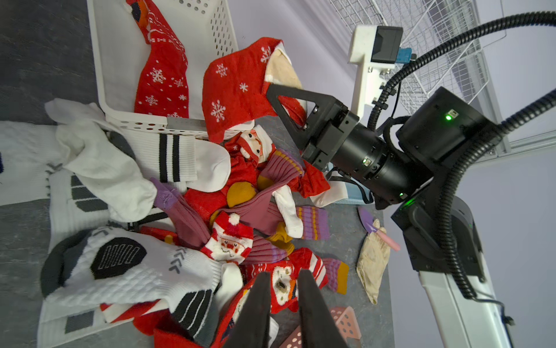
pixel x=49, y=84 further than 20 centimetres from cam Yes.
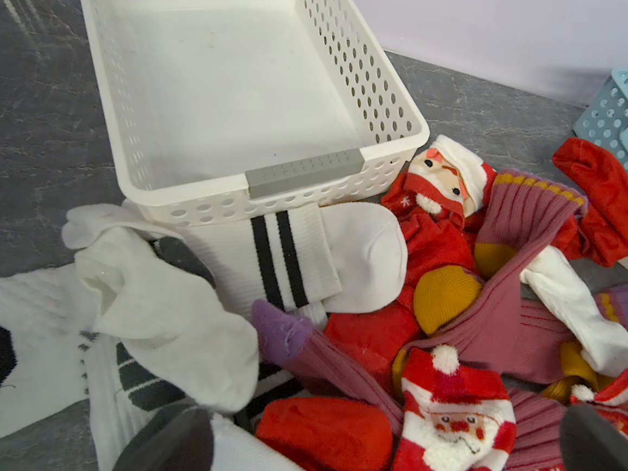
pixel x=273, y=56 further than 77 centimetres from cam No.
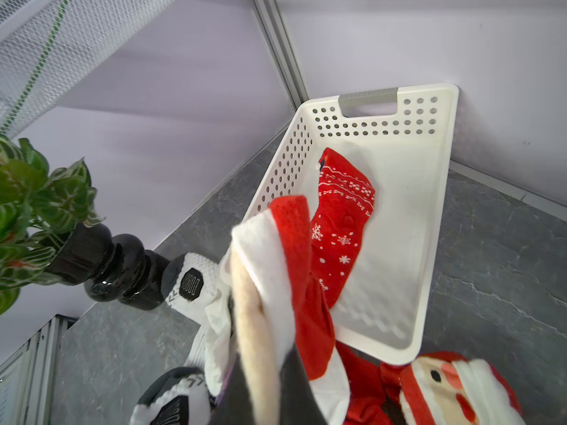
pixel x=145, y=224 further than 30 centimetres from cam Yes.
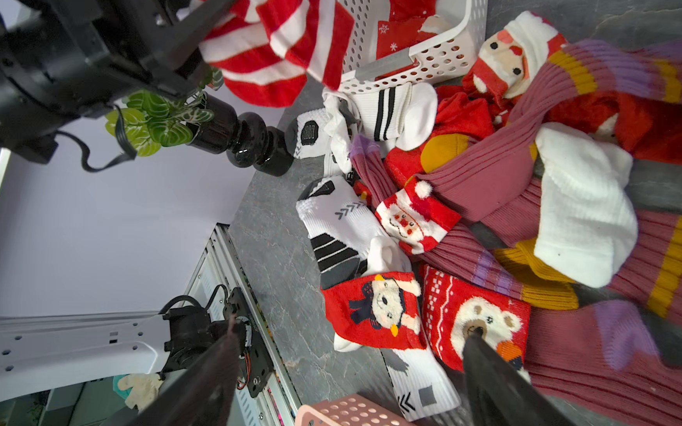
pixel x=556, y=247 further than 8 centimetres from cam Yes.
